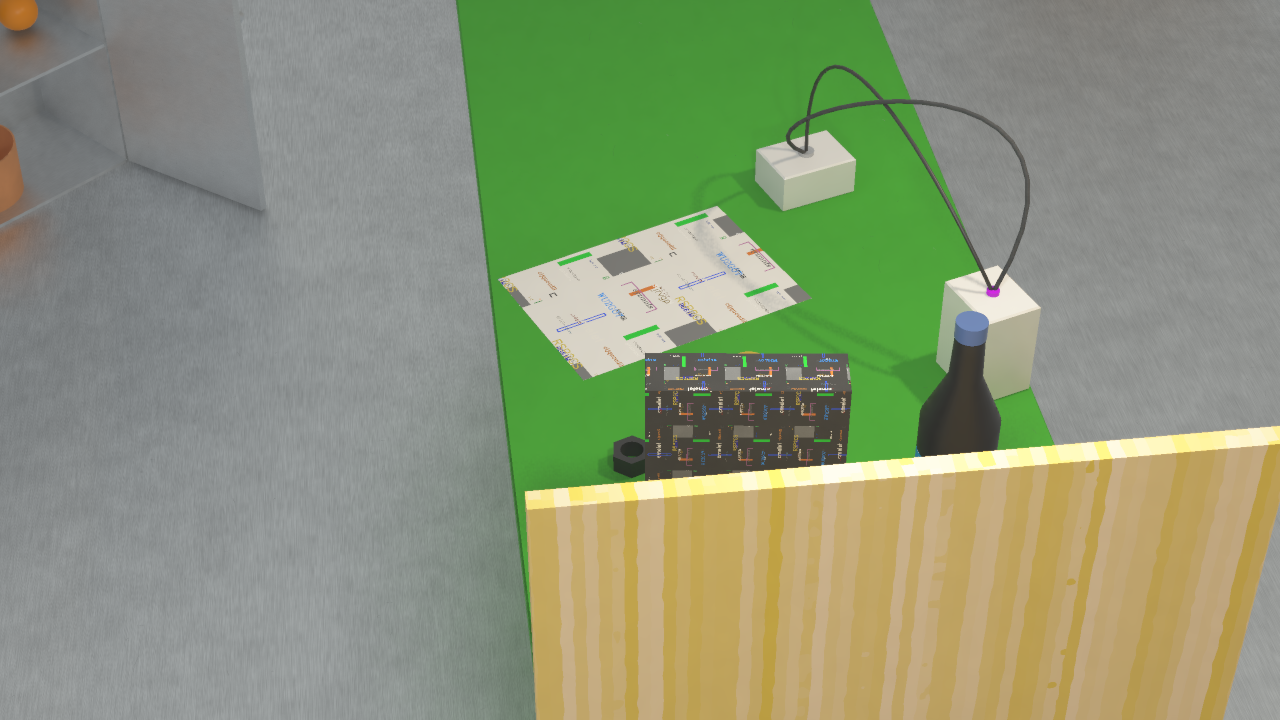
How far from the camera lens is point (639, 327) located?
2384 millimetres

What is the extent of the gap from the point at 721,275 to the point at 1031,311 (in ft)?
1.30

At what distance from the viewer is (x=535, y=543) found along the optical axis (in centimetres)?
159.4

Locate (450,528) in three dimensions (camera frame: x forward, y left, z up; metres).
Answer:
(3.055, 0.273, -0.243)

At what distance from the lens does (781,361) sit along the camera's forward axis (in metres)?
1.90

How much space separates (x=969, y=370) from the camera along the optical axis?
1.92 m

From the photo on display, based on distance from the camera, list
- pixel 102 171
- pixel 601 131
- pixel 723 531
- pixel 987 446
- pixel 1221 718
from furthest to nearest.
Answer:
pixel 102 171
pixel 601 131
pixel 987 446
pixel 1221 718
pixel 723 531

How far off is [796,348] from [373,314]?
4.087 ft

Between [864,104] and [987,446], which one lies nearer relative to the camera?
[987,446]

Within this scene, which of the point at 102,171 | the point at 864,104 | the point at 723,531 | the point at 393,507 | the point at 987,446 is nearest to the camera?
the point at 723,531

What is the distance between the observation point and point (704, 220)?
2.54 m

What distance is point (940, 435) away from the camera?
1.96 meters

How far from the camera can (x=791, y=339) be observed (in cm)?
236.7

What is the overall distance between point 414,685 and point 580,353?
68.9 cm

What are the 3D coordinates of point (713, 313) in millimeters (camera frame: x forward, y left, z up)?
(2404, -83, 53)

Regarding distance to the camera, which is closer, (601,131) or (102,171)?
(601,131)

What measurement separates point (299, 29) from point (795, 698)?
2687 millimetres

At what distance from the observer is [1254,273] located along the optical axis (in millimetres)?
3522

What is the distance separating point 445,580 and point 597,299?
2.311ft

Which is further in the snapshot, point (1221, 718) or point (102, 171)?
point (102, 171)

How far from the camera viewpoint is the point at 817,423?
189.1cm

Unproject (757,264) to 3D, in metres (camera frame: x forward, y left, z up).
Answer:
(2.475, -0.137, 0.112)

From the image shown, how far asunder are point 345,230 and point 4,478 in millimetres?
763
